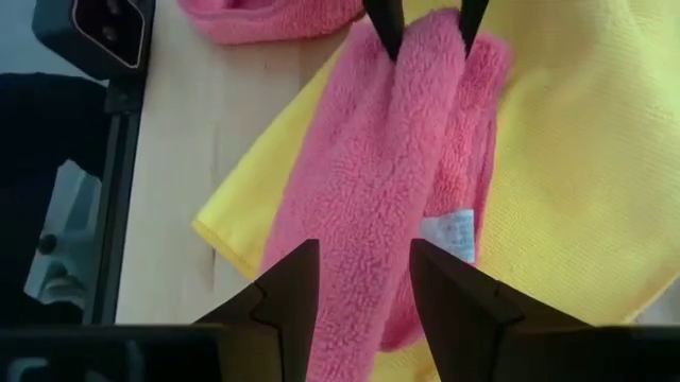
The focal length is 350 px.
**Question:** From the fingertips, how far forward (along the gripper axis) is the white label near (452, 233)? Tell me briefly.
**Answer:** I'd say 1.0 inches.

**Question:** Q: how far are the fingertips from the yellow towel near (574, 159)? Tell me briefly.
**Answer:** About 4.3 inches.

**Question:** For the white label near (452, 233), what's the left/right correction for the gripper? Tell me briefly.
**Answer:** My estimate is 1.3 inches to the right.

